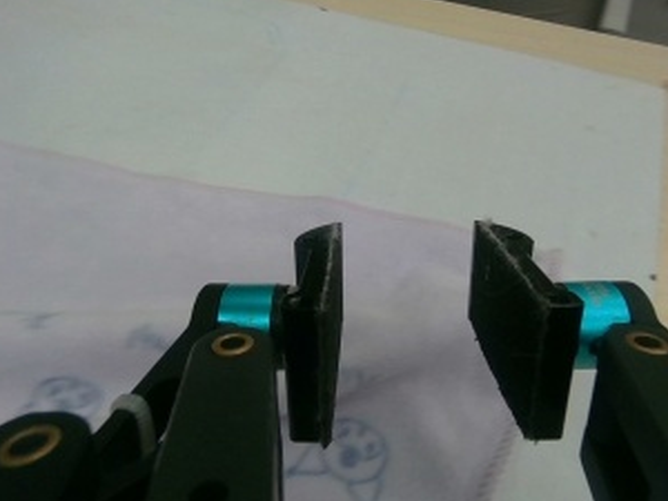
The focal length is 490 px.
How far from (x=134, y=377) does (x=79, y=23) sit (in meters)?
0.23

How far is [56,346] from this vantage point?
0.17 metres

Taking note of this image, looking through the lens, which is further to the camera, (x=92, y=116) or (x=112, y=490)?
(x=92, y=116)

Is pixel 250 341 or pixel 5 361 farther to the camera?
pixel 5 361

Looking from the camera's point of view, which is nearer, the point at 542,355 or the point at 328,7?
the point at 542,355

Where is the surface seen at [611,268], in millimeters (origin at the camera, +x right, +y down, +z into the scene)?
(105, 7, 178)

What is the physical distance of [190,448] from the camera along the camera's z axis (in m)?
0.05

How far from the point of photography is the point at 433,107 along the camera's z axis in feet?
0.77

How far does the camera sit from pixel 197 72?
25.8 cm

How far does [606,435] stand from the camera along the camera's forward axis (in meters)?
0.07

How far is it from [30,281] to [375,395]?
13.4cm

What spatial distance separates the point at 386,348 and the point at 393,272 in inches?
1.20

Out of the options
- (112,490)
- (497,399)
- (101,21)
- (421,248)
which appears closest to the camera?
(112,490)

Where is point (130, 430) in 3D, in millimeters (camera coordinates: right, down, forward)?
(-27, 24, 65)

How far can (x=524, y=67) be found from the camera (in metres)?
0.25

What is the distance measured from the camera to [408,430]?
0.483ft

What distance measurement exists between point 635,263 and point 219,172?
0.568ft

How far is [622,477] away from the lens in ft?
0.21

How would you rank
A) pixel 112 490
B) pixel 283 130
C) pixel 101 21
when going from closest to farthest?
pixel 112 490
pixel 283 130
pixel 101 21

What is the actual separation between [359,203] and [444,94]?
0.08 metres

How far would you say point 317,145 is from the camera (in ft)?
0.73

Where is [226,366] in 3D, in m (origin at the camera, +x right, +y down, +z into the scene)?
(-0.014, 0.015, 0.066)

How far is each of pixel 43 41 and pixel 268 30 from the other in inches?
5.02
